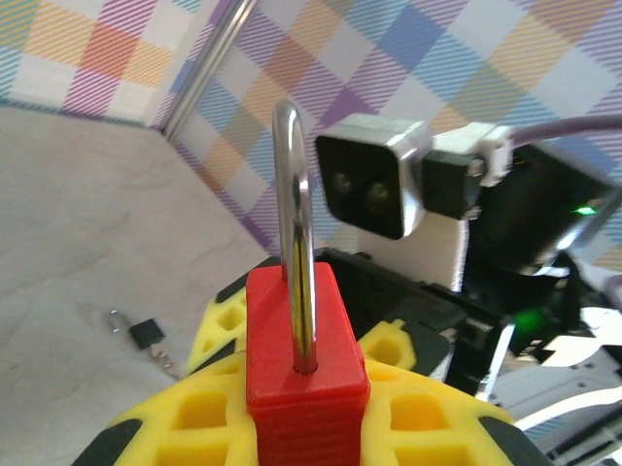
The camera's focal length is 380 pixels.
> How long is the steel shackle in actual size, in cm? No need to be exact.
Approximately 5 centimeters.
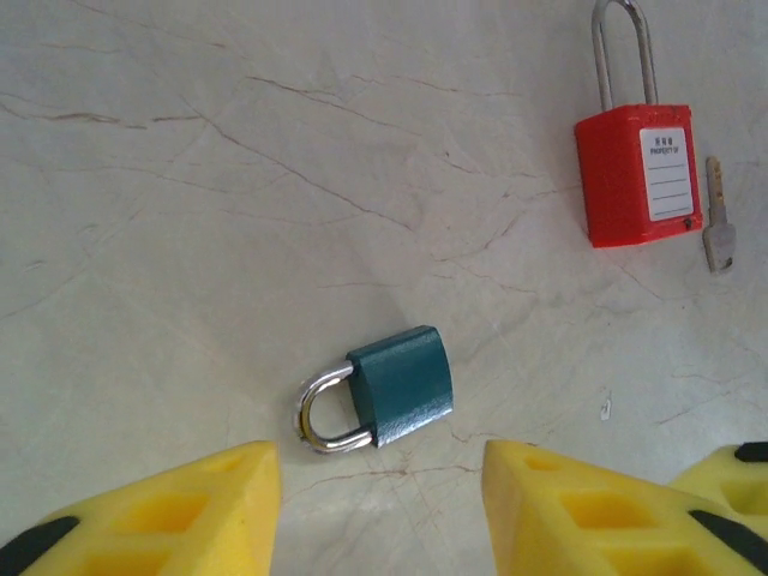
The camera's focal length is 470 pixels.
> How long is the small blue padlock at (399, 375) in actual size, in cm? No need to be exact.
Approximately 4 centimeters.
